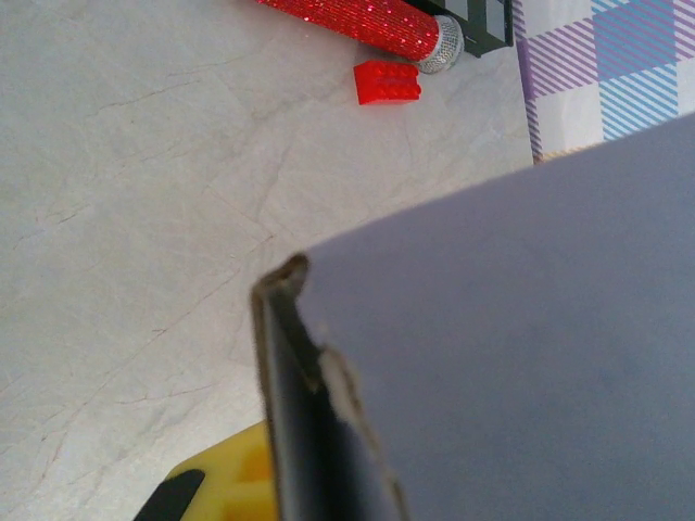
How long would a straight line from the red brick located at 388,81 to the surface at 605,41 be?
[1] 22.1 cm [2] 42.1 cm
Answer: [2]
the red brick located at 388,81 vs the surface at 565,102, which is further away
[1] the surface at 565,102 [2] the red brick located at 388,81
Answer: [1]
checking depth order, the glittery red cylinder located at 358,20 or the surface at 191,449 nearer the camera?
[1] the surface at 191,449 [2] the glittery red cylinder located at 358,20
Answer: [1]
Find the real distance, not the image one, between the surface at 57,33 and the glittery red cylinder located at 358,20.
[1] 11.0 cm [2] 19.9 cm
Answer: [2]
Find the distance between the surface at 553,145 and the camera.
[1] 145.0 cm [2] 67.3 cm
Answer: [2]
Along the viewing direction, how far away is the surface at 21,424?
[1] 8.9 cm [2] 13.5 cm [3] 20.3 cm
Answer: [3]
